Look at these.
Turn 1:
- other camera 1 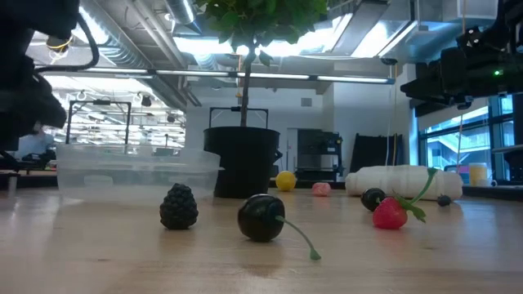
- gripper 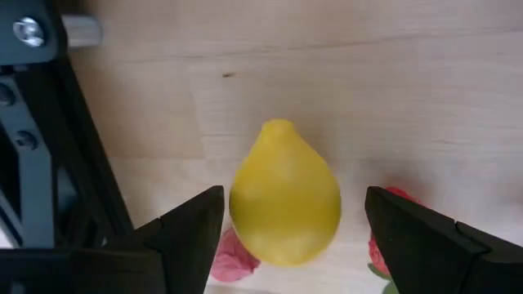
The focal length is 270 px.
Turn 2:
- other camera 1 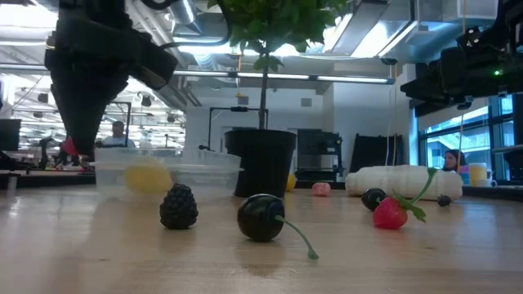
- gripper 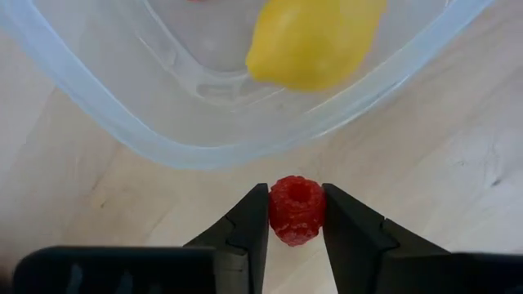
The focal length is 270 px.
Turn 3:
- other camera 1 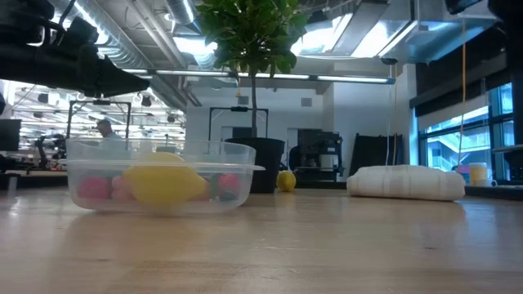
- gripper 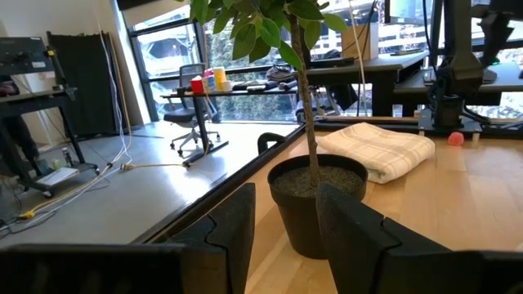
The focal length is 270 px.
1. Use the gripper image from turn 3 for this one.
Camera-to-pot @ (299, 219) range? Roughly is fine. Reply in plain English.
It's roughly 30 cm from the lens.
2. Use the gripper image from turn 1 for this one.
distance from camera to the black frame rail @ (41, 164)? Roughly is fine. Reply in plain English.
Roughly 12 cm.
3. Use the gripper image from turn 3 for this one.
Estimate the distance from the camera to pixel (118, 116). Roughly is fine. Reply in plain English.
Its depth is about 417 cm.
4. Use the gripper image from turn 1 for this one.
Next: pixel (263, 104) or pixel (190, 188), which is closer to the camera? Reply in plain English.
Should be pixel (263, 104).
